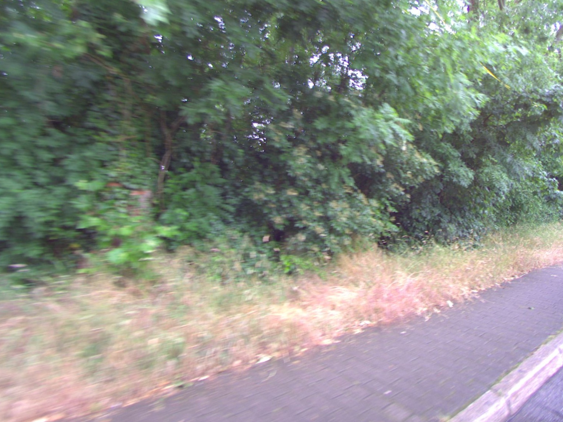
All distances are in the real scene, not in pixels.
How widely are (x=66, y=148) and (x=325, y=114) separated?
2999 millimetres

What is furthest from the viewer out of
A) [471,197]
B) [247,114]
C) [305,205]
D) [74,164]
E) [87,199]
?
[471,197]

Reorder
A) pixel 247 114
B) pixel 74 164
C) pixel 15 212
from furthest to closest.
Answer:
pixel 247 114 > pixel 74 164 > pixel 15 212

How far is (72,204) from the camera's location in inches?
149

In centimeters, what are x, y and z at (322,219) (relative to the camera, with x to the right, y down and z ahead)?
(59, 11, 539)

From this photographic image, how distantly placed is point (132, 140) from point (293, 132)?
208cm

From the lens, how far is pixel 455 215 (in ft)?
28.4

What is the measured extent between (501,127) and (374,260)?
436 cm

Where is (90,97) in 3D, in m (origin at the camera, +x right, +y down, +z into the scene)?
(-2.10, -1.22, 4.32)

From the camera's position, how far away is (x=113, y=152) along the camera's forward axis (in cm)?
431

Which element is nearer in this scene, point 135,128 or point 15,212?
point 15,212

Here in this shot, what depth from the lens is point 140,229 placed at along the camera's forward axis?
4219mm

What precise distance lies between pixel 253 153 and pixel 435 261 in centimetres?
326

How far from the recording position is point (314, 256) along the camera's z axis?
579cm

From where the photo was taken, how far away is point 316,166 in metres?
5.24

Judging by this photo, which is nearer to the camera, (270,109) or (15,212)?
(15,212)

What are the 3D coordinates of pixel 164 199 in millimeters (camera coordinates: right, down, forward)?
(-1431, -138, 4775)

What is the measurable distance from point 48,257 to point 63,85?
174 cm

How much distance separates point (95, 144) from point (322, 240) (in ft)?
10.0

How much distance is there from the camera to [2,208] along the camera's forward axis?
3368 millimetres

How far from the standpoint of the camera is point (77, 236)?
13.9ft

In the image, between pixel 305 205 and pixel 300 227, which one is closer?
pixel 305 205

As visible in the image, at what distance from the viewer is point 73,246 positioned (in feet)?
13.9
